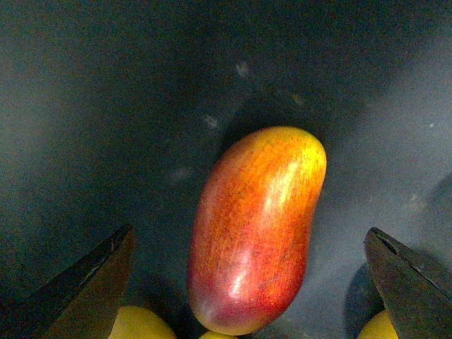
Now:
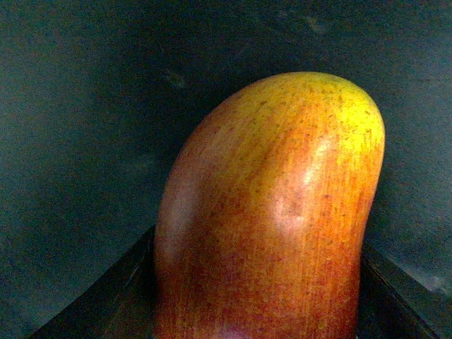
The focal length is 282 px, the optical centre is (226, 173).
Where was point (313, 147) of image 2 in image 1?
[289, 165]
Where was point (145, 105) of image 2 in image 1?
[194, 133]
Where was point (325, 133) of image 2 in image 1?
[296, 159]
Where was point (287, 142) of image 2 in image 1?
[278, 161]
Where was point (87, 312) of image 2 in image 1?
on the gripper
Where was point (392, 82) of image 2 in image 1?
[342, 134]
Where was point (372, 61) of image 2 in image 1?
[332, 121]
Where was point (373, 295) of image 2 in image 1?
on the gripper
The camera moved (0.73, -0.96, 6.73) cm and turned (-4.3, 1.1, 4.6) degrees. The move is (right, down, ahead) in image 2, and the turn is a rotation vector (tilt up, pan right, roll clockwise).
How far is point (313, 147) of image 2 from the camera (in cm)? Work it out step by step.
In image 1: (289, 165)
Lens distortion: small
With the camera's turn undone = (289, 165) rotated by (4.3, -1.1, -4.6) degrees = (282, 139)
Parallax in x = 282 − 313 = -31 px
Pixels from centre = 282 − 226 = 56 px
Depth = (focal length × move right − pixels from centre × move ahead) ÷ parallax = (282 × 0.73 − 56 × 6.73) ÷ (-31) = (205.86 − 376.88) ÷ (-31) = -171.02 ÷ (-31) = 5.5 cm
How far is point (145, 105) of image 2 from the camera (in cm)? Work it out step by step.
In image 1: (194, 133)
Lens distortion: small
With the camera's turn undone = (194, 133) rotated by (4.3, -1.1, -4.6) degrees = (184, 114)
Parallax in x = 184 − 145 = 39 px
Pixels from centre = 184 − 226 = -42 px
Depth = (focal length × move right − pixels from centre × move ahead) ÷ parallax = (282 × 0.73 − (-42) × 6.73) ÷ 39 = (205.86 − (-282.66)) ÷ 39 = 488.52 ÷ 39 = 12.5 cm
